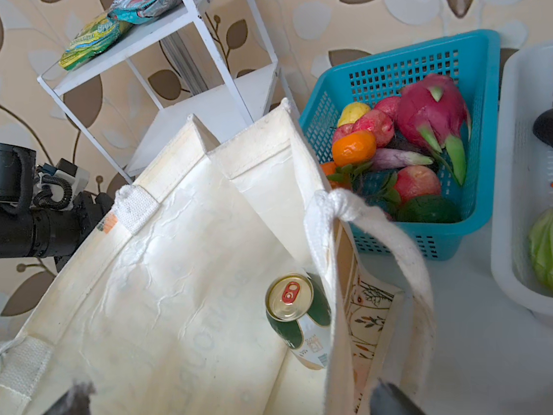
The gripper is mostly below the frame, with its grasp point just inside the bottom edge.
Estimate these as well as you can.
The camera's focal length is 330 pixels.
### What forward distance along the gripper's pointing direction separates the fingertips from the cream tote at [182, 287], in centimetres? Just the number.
22.0

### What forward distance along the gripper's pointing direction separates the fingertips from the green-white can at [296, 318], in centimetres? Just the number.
18.9

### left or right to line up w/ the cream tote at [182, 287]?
left

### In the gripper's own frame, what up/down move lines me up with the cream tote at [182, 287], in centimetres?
down by 13.3

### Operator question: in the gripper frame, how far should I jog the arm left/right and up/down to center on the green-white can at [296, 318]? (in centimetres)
right by 6.8 / down by 14.5

